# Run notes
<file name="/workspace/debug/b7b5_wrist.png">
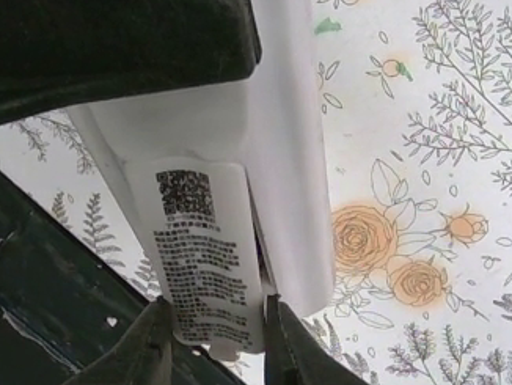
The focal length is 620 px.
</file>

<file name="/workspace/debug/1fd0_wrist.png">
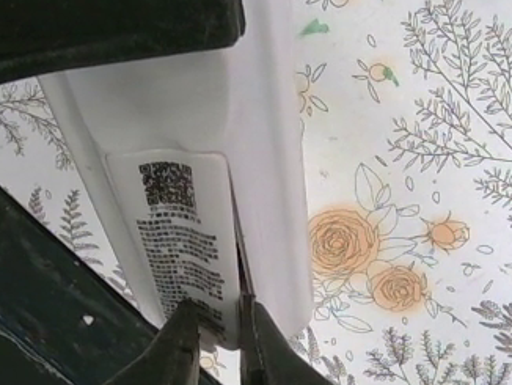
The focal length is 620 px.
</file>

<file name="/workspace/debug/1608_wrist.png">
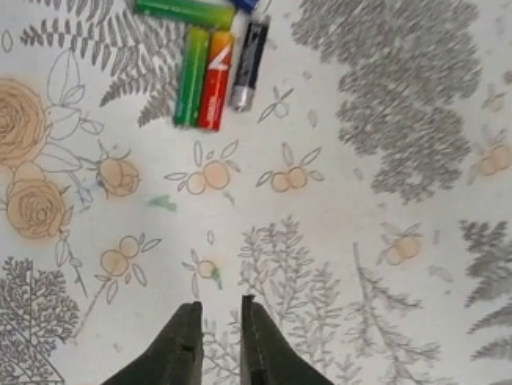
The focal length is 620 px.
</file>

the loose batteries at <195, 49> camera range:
10.7 in.
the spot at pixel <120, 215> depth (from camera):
10.9 in.
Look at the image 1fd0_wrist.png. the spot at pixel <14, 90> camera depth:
11.8 in.
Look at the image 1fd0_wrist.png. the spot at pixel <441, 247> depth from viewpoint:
12.6 in.
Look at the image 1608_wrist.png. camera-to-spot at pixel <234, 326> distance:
11.1 in.
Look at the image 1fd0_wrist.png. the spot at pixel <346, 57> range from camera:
11.5 in.
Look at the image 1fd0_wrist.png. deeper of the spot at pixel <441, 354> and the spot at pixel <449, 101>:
The spot at pixel <441, 354>.
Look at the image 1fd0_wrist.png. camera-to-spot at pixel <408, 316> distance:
13.2 in.
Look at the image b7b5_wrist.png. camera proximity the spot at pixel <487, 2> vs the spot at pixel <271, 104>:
The spot at pixel <271, 104>.
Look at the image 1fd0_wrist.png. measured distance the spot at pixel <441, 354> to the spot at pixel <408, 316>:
1.2 in.
